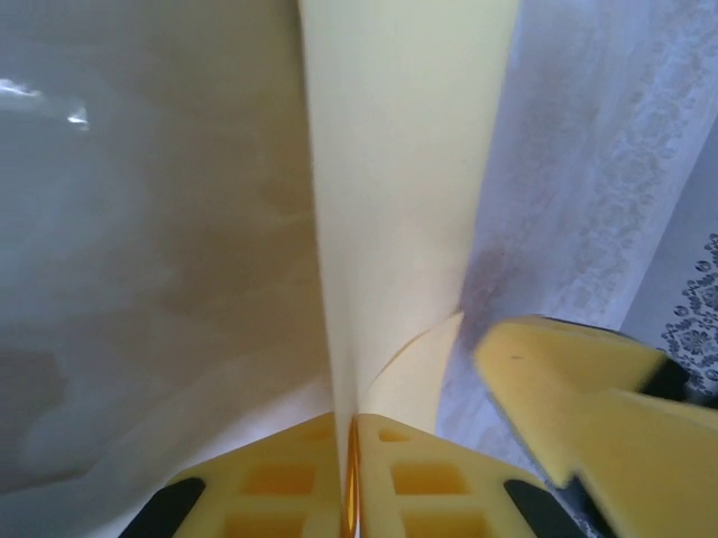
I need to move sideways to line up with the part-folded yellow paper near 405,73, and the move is 1.0 cm right.
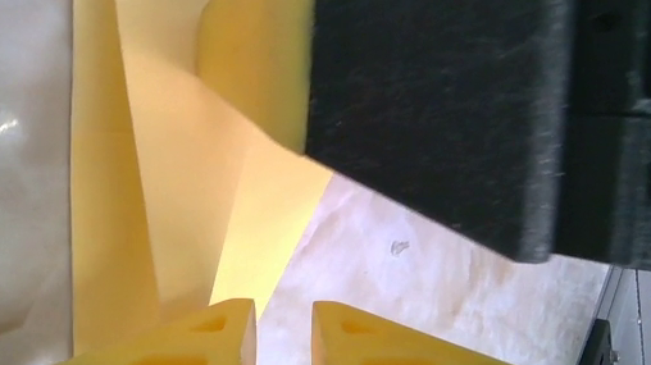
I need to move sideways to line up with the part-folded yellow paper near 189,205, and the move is 2.3 cm left.
